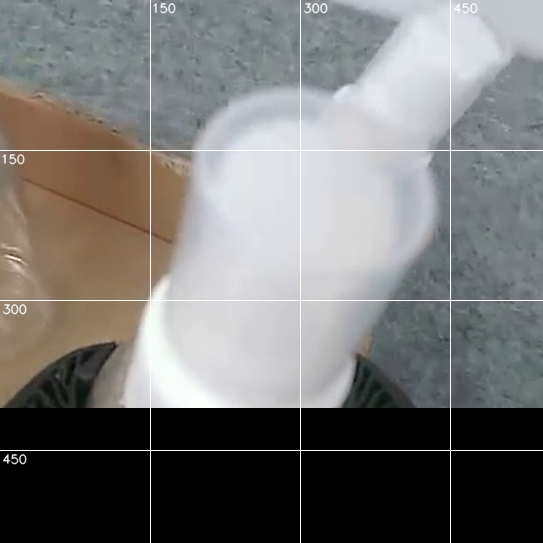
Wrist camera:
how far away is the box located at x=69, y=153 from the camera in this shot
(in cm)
28.9 cm

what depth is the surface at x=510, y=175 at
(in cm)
34.9 cm

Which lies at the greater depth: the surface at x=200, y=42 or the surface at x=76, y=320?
The surface at x=200, y=42

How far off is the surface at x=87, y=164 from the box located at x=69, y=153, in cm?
0.9 cm

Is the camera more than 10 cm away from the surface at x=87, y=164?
Yes

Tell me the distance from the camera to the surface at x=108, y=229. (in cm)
31.0 cm

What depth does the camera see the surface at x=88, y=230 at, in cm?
30.9 cm

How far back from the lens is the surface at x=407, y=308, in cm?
30.1 cm

